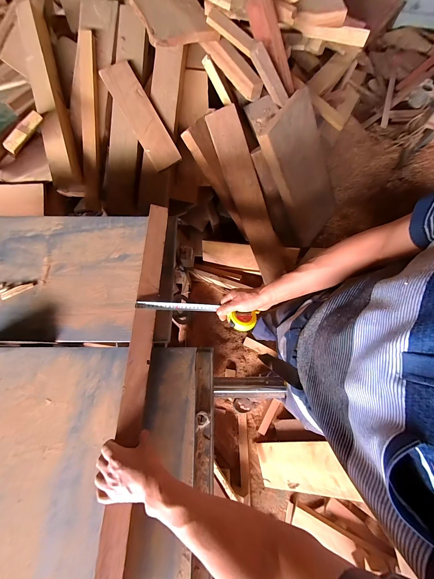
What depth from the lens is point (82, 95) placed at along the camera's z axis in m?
0.986

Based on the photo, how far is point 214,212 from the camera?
1.402m

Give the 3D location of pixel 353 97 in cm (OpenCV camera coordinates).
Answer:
(84.9, -119.6, 139.1)

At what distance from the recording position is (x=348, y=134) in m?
1.497

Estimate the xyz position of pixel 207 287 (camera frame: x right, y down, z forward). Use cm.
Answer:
(-6.2, -1.3, 138.5)

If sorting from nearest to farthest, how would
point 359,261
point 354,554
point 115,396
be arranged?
1. point 359,261
2. point 115,396
3. point 354,554

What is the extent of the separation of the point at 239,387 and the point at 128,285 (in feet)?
1.426

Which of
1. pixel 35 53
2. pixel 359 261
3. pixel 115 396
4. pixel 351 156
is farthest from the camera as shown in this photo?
pixel 351 156

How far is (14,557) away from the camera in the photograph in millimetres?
478

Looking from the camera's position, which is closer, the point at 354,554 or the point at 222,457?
the point at 354,554

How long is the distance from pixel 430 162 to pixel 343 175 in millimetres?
427

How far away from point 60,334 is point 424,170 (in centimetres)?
190.1

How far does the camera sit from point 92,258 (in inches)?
26.90

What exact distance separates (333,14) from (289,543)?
1.682m

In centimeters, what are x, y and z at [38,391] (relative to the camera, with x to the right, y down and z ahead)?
(-45.6, 26.2, 57.3)

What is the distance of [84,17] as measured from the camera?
3.287 ft

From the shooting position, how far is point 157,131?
98.1 cm

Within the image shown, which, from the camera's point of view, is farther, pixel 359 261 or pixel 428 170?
pixel 428 170

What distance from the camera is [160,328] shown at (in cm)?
60.6

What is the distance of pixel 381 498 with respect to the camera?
0.217 metres

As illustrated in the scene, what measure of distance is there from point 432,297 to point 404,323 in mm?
34

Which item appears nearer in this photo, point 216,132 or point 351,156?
point 216,132

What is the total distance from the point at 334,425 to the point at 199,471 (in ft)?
1.270
